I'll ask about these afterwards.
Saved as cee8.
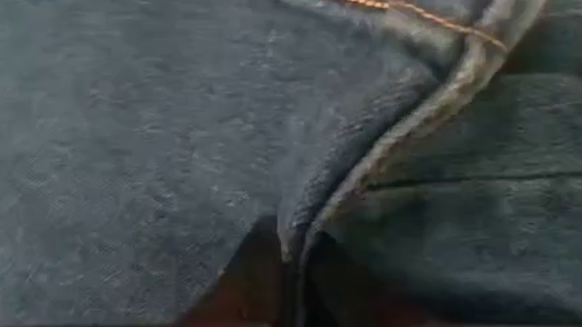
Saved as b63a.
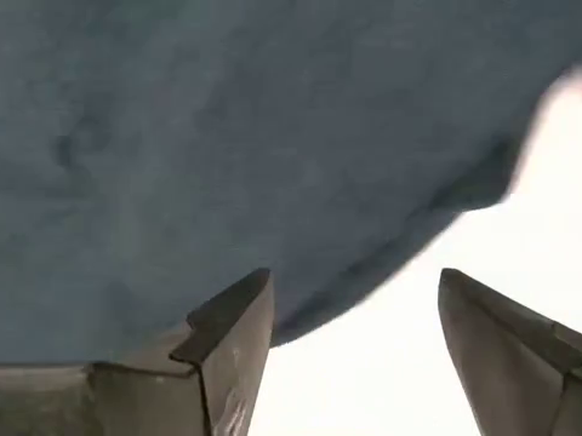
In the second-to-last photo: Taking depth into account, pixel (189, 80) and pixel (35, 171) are 2.3 inches apart.
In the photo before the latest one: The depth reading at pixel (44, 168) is 5.0 inches.
